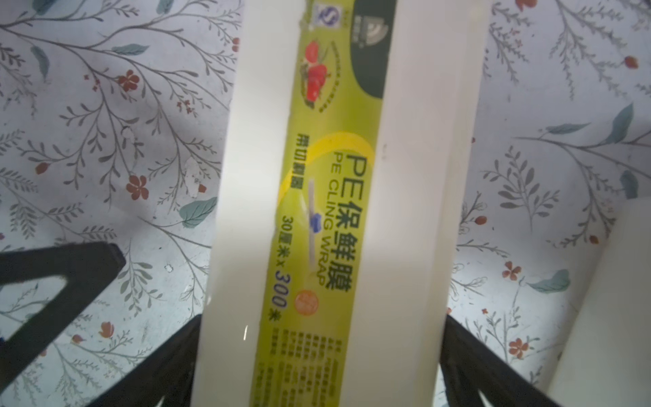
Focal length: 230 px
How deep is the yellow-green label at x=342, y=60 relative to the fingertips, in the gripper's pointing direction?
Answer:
Approx. 2.2 cm.
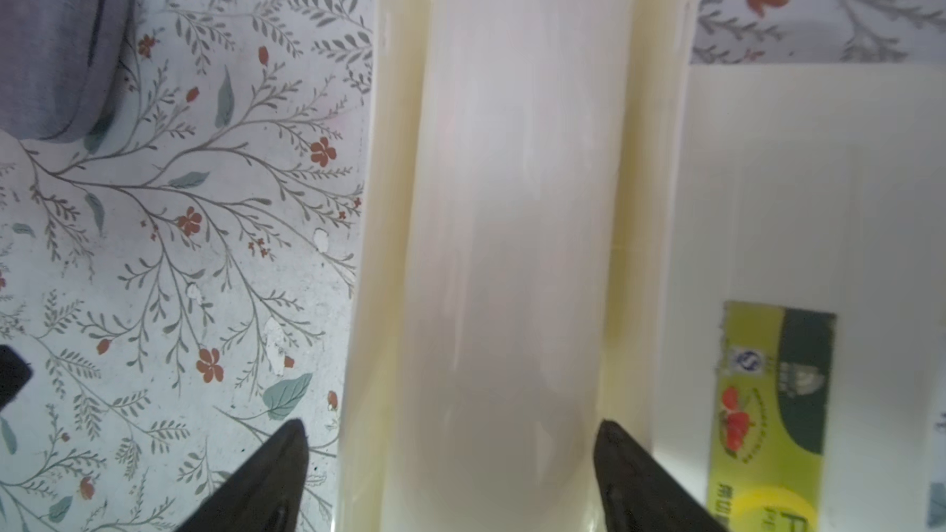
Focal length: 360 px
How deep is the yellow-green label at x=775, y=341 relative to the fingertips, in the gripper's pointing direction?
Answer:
Approx. 2.3 cm.
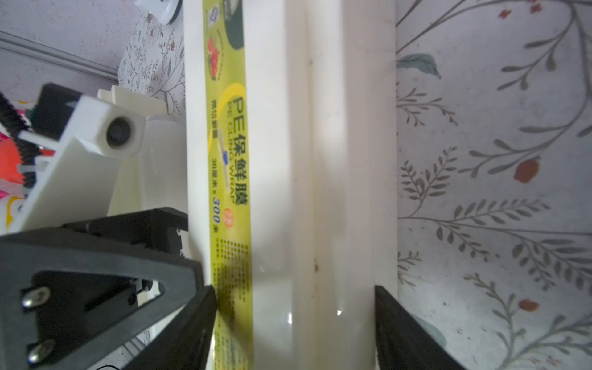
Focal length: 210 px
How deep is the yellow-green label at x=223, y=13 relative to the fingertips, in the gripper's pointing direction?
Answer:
Approx. 5.5 cm.
